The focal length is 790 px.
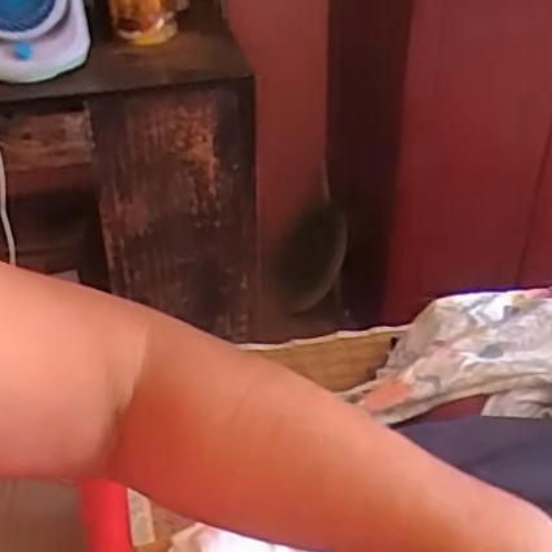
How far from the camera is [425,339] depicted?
1.200 meters

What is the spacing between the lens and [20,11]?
129.3 centimetres

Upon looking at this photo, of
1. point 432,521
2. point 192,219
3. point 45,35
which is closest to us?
point 432,521

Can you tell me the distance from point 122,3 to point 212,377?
4.077 ft

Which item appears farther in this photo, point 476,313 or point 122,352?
point 476,313

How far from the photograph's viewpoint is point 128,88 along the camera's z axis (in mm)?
1408

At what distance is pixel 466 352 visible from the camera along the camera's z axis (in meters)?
1.108

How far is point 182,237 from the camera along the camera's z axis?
5.082ft

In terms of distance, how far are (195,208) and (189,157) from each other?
10.2 centimetres

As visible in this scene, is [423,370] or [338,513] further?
[423,370]

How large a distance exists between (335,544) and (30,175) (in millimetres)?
1158

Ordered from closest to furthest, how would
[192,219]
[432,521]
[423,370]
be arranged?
[432,521], [423,370], [192,219]

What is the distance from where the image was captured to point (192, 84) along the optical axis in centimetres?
140.1

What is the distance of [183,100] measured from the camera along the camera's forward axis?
4.675ft

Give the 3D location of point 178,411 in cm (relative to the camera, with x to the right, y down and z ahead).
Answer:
(-4.4, 6.2, 35.8)

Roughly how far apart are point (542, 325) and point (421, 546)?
815mm

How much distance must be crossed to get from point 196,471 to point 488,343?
81.9cm

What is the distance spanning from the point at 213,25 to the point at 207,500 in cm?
127.8

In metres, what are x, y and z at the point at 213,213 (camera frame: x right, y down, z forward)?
(-0.121, -0.120, 1.543)

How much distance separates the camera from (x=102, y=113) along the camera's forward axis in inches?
53.48

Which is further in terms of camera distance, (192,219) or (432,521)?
(192,219)

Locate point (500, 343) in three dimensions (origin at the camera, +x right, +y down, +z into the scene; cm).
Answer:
(31.3, 9.4, 111.2)

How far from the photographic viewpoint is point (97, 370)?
13.71 inches
